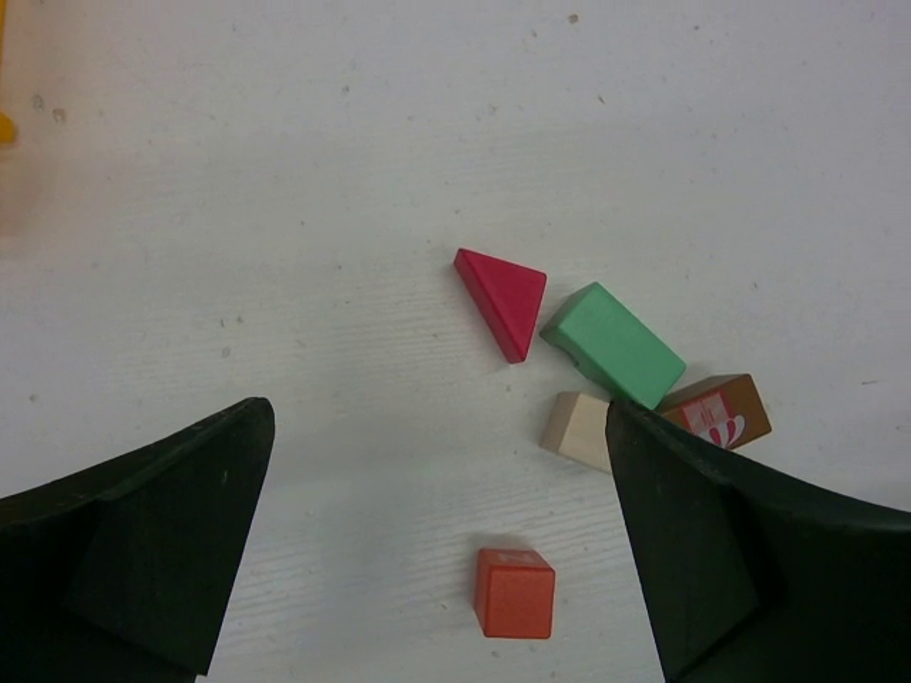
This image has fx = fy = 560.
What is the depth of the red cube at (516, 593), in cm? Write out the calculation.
True size ~ 3.6 cm
Edge pixels: (474, 592), (553, 595)
Apparent size = sqrt((553 - 474)**2 + (595 - 592)**2) = 79 px
Distance from the camera = focal length * true size / apparent size = 560 * 3.6 / 79 = 25.5 cm
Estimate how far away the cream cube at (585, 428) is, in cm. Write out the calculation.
True size ~ 3.0 cm
Edge pixels: (573, 460), (597, 398)
Apparent size = sqrt((597 - 573)**2 + (460 - 398)**2) = 66 px
Distance from the camera = focal length * true size / apparent size = 560 * 3.0 / 66 = 25.5 cm
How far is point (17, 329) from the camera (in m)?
0.248
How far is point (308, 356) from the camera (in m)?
0.264
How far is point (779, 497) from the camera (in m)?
0.078
